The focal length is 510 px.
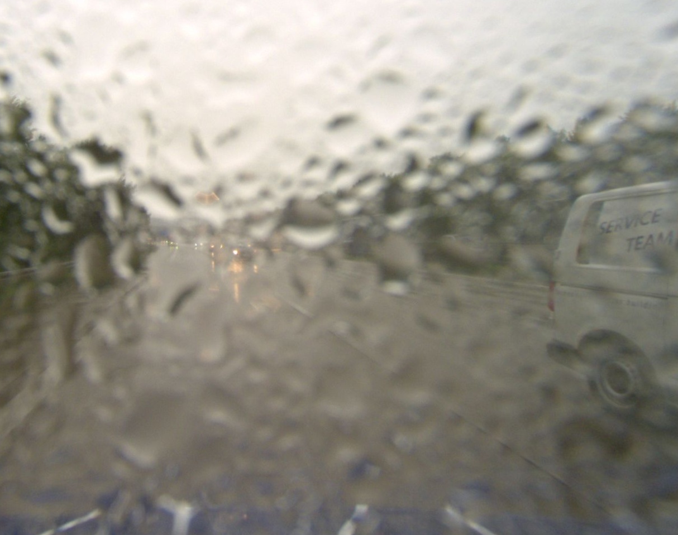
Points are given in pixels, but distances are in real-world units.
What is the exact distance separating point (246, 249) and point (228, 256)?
3.88 m

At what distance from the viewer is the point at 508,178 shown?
226 ft

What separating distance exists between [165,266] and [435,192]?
6133 centimetres

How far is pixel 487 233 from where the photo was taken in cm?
664

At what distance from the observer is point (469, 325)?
22.3 ft

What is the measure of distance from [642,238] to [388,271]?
19509 millimetres

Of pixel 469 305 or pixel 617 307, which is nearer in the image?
pixel 617 307

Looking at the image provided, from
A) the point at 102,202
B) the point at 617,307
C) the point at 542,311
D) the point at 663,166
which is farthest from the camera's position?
the point at 663,166

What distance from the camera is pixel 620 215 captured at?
488 cm

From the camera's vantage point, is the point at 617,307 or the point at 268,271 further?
the point at 268,271

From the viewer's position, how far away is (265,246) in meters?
72.3

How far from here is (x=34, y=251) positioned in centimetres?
2747

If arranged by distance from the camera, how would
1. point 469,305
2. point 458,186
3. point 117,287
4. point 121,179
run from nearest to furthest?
point 469,305, point 117,287, point 121,179, point 458,186

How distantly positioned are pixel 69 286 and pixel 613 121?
5537 cm

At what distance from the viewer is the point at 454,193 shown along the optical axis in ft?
266

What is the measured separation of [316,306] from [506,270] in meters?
6.95

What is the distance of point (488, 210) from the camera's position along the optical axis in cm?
7020

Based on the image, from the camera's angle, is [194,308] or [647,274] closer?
[647,274]

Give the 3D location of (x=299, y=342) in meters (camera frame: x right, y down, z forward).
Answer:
(-0.73, 1.22, 8.47)

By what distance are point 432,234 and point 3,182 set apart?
6436 cm

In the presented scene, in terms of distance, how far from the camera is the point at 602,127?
60.0 metres

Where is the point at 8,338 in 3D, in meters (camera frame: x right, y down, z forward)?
(-5.79, 1.29, 7.79)

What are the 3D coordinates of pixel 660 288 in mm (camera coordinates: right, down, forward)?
(2139, 136, 4441)
